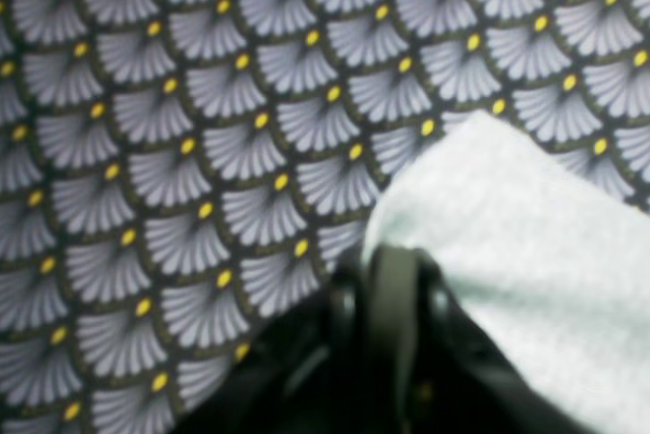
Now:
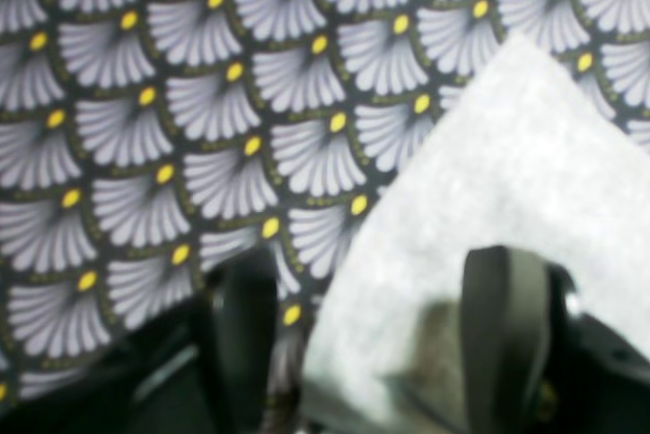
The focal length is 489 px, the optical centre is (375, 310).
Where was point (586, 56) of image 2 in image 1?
[570, 77]
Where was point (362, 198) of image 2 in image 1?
hidden
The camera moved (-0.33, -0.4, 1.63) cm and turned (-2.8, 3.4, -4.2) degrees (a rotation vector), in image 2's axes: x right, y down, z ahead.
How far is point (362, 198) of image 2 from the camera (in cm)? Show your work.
In image 1: hidden, so can't triangulate
Estimated depth ~ 15.0 cm
